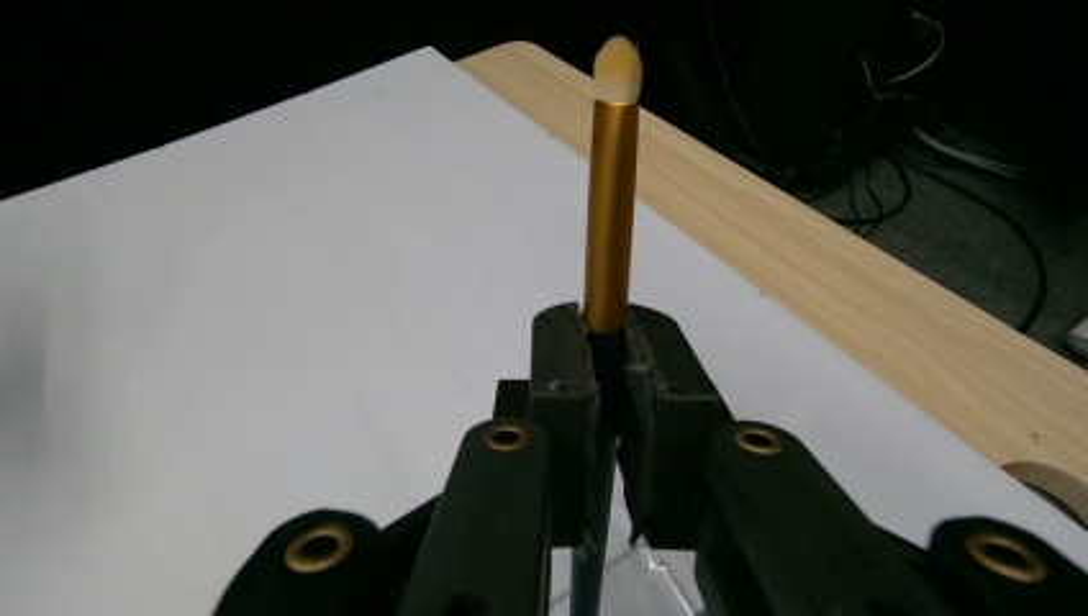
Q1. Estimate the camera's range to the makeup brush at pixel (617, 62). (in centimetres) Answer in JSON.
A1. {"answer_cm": 8.4}

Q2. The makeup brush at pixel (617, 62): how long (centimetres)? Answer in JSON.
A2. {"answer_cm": 4.6}

